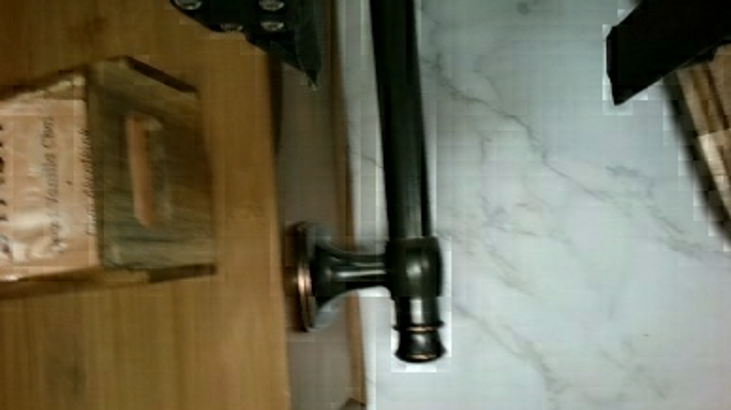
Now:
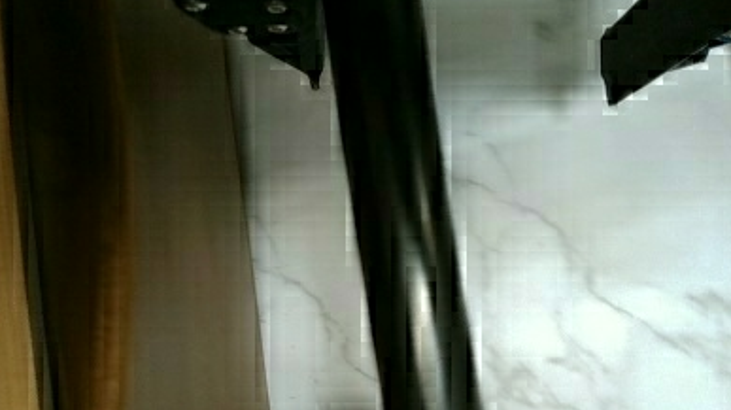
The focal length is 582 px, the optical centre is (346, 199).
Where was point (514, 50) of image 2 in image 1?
[505, 19]
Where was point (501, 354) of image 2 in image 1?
[489, 201]
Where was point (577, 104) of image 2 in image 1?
[541, 52]
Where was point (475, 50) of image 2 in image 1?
[481, 20]
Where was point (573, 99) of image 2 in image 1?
[539, 48]
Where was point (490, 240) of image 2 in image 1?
[485, 134]
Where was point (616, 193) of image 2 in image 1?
[563, 105]
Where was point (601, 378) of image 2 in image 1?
[549, 216]
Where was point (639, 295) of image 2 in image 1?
[574, 166]
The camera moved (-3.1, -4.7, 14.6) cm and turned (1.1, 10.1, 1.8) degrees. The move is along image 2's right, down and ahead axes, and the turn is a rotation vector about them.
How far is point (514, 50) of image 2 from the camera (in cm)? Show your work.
In image 1: (505, 19)
Lens distortion: small
With the camera's turn undone = (505, 19) rotated by (-1.1, -10.1, -1.8) degrees = (393, 33)
Disparity in x = 393 − 514 = -121 px
Pixels from centre = 393 − 346 = 47 px
Depth = (focal length × move right − pixels from centre × move ahead) ÷ disparity = (582 × (-3.1) − 47 × 14.6) ÷ (-121) = (-1804.2 − 686.2) ÷ (-121) = -2490.4 ÷ (-121) = 20.6 cm
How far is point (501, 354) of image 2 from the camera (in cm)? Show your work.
In image 1: (489, 201)
Lens distortion: small
With the camera's turn undone = (489, 201) rotated by (-1.1, -10.1, -1.8) degrees = (384, 209)
Disparity in y = 209 − 354 = -145 px
Pixels from centre = 209 − 199 = 10 px
Depth = (focal length × move down − pixels from centre × move ahead) ÷ disparity = (582 × (-4.7) − 10 × 14.6) ÷ (-145) = (-2735.4 − 146) ÷ (-145) = -2881.4 ÷ (-145) = 19.9 cm
